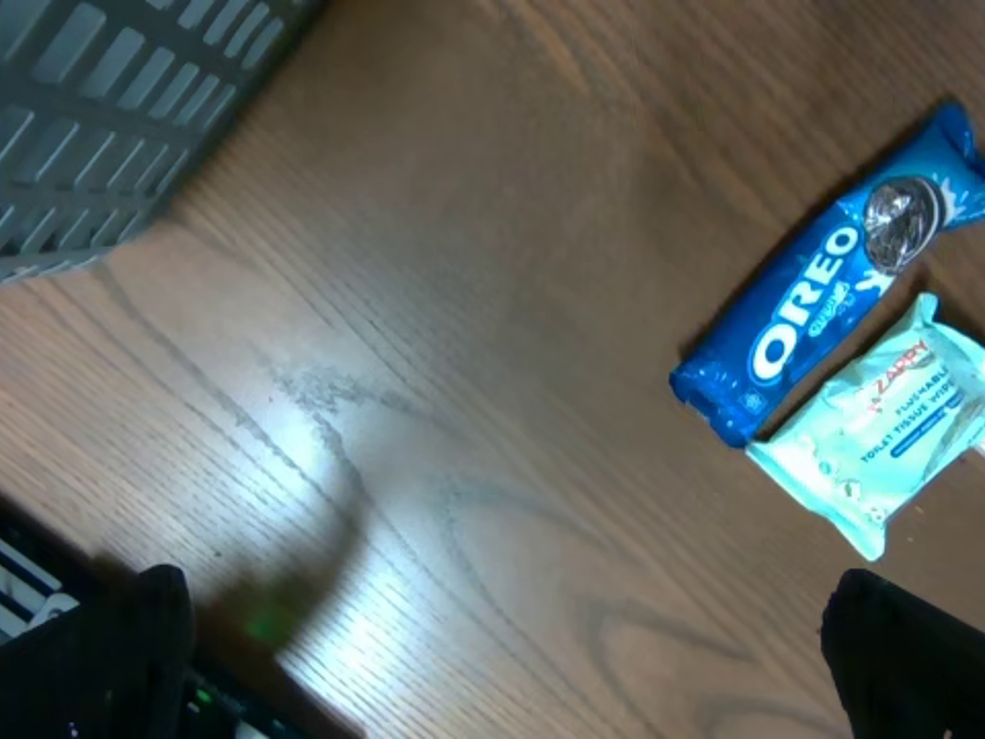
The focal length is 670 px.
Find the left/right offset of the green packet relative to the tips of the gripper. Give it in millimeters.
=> right: 205mm
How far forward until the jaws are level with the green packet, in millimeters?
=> 214mm
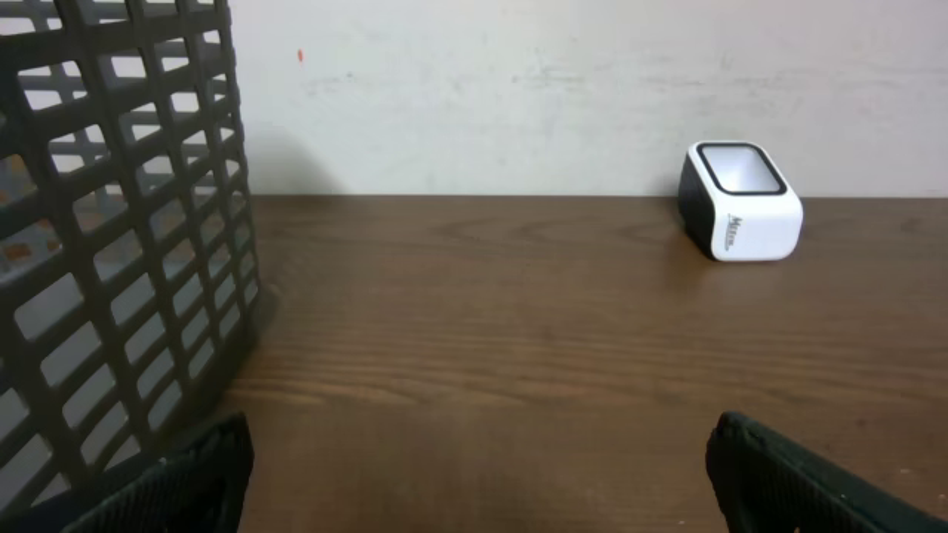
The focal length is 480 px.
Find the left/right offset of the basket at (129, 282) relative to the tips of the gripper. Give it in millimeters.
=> left: 150mm
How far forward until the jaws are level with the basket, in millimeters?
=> 112mm
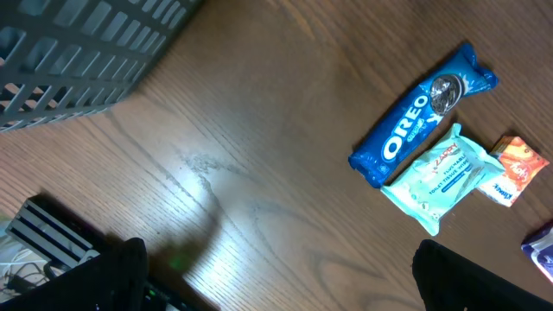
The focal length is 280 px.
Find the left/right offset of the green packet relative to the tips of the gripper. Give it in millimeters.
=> right: 205mm
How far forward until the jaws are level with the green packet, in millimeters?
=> 214mm
